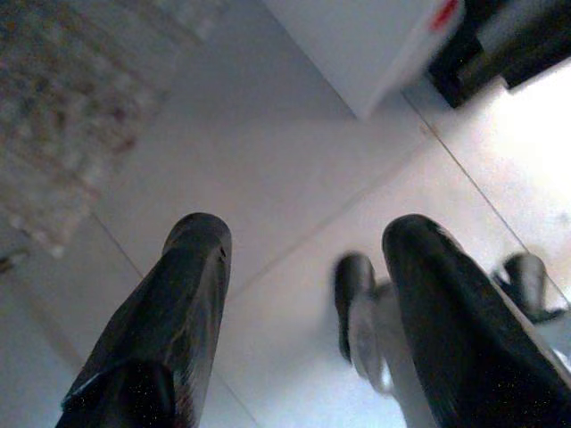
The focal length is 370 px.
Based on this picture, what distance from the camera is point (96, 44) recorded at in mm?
643

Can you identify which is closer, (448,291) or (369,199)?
(448,291)

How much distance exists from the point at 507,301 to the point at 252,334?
24.36 inches

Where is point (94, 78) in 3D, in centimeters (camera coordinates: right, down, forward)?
(-34.8, -24.1, 64.6)

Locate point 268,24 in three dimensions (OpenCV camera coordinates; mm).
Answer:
(-33, -322, 618)

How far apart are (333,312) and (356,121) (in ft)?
1.080

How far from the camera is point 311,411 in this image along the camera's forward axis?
0.638 m

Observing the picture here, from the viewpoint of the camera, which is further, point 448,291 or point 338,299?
point 338,299

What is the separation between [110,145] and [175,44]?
215mm

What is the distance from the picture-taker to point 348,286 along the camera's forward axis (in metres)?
0.598

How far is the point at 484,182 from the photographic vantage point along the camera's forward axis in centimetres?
60.3

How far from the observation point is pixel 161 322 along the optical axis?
0.195ft

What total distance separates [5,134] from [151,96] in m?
0.285

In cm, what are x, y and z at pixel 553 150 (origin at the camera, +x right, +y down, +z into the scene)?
(43.9, -10.3, 59.5)

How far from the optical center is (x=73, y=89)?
2.132ft

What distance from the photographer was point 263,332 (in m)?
0.638

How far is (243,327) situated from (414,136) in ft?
1.452

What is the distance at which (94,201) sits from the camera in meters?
0.659

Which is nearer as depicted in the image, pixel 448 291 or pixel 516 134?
pixel 448 291

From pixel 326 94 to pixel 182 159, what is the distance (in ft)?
0.903

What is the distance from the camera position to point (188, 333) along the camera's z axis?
6.2 cm
